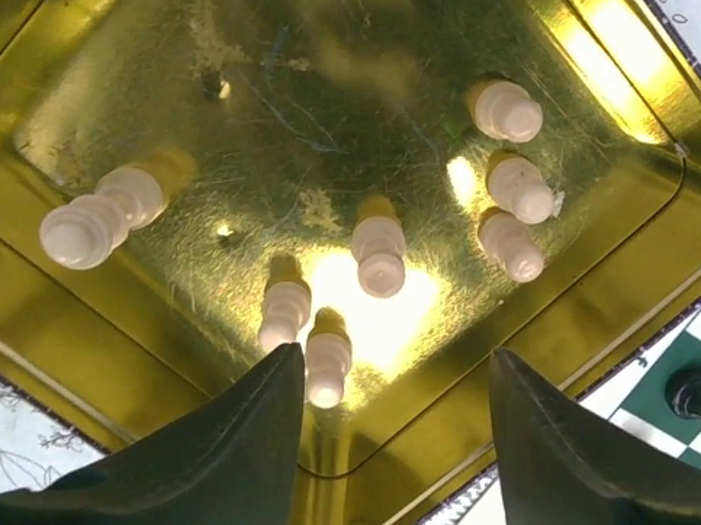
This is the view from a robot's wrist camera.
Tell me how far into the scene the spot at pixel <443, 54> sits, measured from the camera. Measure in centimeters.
17.8
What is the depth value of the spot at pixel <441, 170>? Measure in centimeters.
19.0
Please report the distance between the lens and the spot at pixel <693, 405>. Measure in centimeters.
21.1
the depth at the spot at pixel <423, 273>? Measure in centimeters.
20.2
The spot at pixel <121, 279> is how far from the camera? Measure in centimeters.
20.3
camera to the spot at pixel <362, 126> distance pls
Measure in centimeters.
18.6
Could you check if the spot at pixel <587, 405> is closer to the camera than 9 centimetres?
No.
